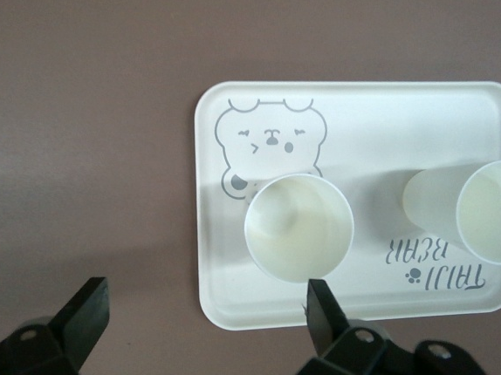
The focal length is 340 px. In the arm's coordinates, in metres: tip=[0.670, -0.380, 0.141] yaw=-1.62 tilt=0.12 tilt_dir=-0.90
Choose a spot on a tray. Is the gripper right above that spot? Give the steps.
Tray: at (365, 122)
Spot straight below the gripper: (203, 238)
Error right in the image ≈ 0.153 m
Error up in the image ≈ 0.104 m
Image right, in the arm's axes = (cos(yaw), sin(yaw)) = (cos(-1.62), sin(-1.62)) = (-0.049, -0.999)
Image up, in the arm's axes = (-sin(yaw), cos(yaw)) = (0.999, -0.049)
Move = error right * image right + error up * image up = 0.153 * (-0.049, -0.999) + 0.104 * (0.999, -0.049) = (0.096, -0.158) m
Target = tip + move = (0.670, -0.380) + (0.096, -0.158) = (0.766, -0.538) m
Distance to move = sqrt(0.096^2 + (-0.158)^2) = 0.185 m
Lined up (within 0.02 m)? 0.185 >= 0.02, so no
